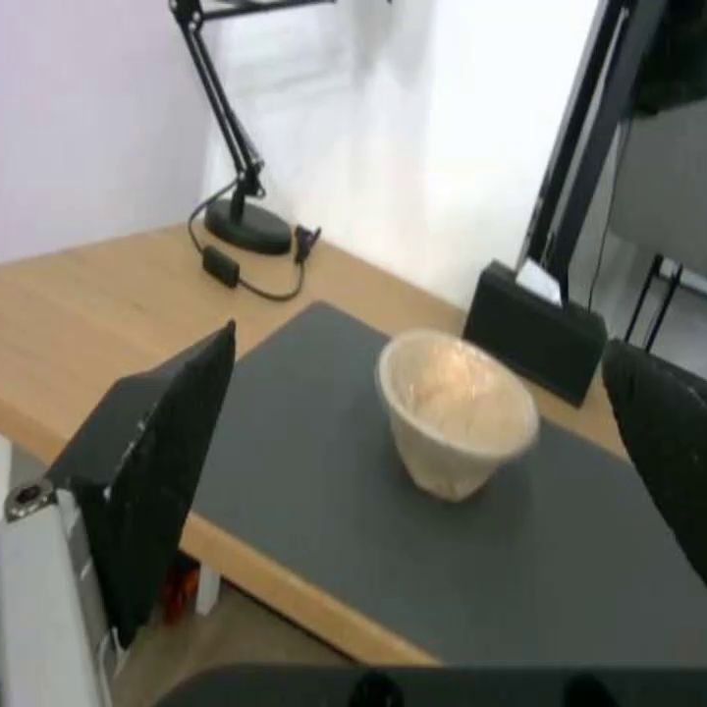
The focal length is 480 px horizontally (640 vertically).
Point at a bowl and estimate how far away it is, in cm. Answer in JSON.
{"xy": [456, 411], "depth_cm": 50.8}
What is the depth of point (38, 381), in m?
0.393
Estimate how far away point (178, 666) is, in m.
1.068
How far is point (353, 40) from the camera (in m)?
0.885
